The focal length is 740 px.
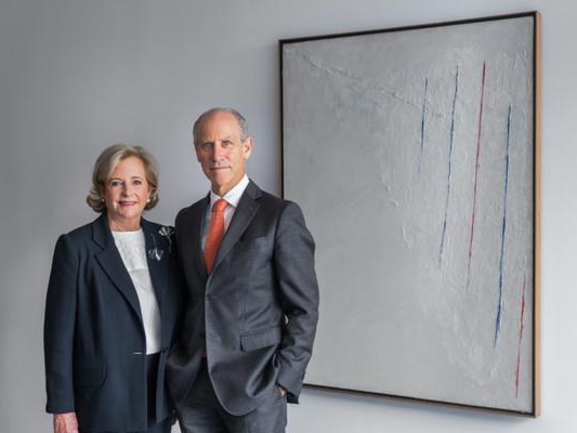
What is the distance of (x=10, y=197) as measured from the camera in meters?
3.43

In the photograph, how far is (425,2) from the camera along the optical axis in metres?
2.45

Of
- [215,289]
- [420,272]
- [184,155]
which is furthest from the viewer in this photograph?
[184,155]

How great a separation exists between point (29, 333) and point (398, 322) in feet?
5.95

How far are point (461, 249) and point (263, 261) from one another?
0.70m

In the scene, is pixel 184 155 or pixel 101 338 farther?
pixel 184 155

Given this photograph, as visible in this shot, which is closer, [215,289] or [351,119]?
[215,289]

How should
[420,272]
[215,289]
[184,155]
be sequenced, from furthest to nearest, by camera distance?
1. [184,155]
2. [420,272]
3. [215,289]

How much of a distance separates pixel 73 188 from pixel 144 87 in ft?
1.91

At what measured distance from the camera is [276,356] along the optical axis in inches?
80.7

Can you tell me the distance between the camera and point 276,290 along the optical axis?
6.90ft

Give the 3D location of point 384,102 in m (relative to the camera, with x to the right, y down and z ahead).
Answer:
(0.32, -0.38, 2.49)

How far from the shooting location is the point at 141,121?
3.06 meters

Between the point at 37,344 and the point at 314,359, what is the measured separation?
4.73 feet

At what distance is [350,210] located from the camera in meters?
2.56

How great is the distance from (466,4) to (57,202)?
1.94 m

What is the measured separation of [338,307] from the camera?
2592mm

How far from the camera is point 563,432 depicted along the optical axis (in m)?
2.27

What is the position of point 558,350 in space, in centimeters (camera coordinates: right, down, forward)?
(82, 41, 225)

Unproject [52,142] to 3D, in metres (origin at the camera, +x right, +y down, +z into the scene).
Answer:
(-1.05, -0.33, 3.31)

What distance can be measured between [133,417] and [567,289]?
4.42ft

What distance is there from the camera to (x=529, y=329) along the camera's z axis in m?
2.26

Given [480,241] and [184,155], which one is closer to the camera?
[480,241]
